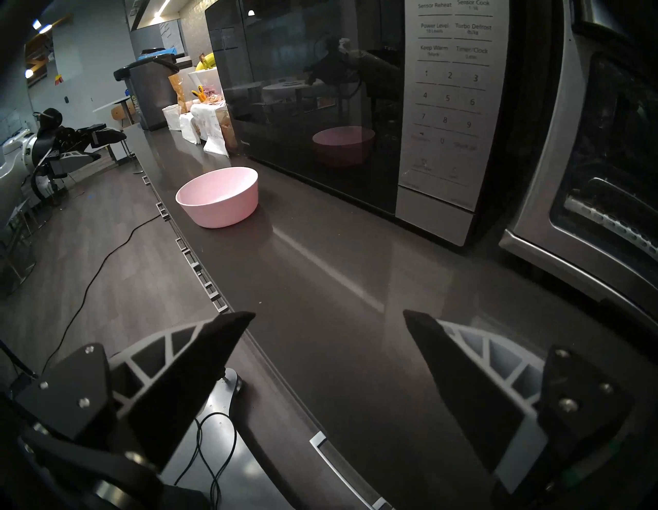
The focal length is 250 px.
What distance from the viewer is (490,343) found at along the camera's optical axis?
0.241 feet

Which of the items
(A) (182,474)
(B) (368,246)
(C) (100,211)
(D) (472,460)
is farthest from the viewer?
(C) (100,211)

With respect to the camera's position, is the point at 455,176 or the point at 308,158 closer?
the point at 455,176

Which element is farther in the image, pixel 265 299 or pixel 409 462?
pixel 265 299

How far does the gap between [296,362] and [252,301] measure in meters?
0.079

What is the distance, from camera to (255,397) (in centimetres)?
94.0

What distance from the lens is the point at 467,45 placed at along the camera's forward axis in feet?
0.487

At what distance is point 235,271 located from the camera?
0.275 meters

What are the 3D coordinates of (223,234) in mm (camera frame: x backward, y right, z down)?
(-333, -138, -20)

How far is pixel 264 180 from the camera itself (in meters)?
0.449

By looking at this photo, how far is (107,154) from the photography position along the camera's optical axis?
412.5cm

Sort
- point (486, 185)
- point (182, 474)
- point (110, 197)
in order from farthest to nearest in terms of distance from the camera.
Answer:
point (110, 197) → point (182, 474) → point (486, 185)

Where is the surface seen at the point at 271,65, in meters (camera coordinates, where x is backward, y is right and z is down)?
(-0.324, -0.076, -0.260)

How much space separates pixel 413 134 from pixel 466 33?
0.306 ft

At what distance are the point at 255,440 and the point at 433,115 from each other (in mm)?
1068

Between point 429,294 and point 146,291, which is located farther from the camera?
point 146,291

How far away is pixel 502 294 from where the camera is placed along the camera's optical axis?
0.213m

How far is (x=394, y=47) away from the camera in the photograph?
19.0 cm

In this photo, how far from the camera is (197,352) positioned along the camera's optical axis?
0.245 feet

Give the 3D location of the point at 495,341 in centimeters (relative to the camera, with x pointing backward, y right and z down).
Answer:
(-7.3, 5.4, 2.9)

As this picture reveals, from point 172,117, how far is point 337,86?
971 mm

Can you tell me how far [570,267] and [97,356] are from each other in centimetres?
27.4

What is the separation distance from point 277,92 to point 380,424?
408 millimetres
